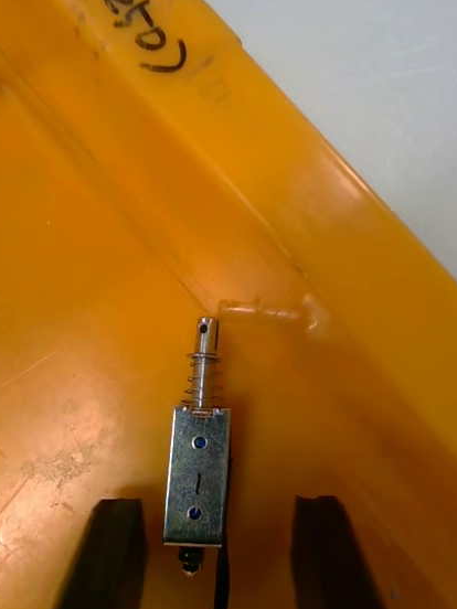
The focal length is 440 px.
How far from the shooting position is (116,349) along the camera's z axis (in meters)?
0.116

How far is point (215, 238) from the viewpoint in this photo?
0.073 m

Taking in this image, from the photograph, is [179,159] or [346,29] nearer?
[179,159]

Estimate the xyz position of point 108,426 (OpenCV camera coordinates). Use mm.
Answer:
(-31, 32, 112)

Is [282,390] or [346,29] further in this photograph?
[346,29]

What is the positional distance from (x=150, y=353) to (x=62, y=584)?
0.060 meters

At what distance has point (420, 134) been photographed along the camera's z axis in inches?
5.40

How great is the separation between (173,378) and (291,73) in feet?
0.336

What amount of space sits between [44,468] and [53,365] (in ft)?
0.085

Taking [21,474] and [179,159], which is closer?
[179,159]

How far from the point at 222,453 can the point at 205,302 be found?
3.8 cm

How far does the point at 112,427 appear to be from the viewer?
11.2cm

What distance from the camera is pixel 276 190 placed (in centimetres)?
5.6

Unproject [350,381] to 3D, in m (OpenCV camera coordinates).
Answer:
(0.018, 0.012, 0.066)

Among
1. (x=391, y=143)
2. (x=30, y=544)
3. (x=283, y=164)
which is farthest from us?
(x=391, y=143)

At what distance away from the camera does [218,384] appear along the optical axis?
0.380ft

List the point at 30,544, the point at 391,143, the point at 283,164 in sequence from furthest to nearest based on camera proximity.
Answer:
the point at 391,143 → the point at 30,544 → the point at 283,164

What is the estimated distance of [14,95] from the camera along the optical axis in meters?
0.125

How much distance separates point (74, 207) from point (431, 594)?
0.139 metres

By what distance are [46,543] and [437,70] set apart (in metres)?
0.181

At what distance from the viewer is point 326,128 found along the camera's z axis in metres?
0.135

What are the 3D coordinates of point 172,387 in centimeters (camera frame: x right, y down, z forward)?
(-1.5, 2.2, 11.5)

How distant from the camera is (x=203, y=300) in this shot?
0.374 feet
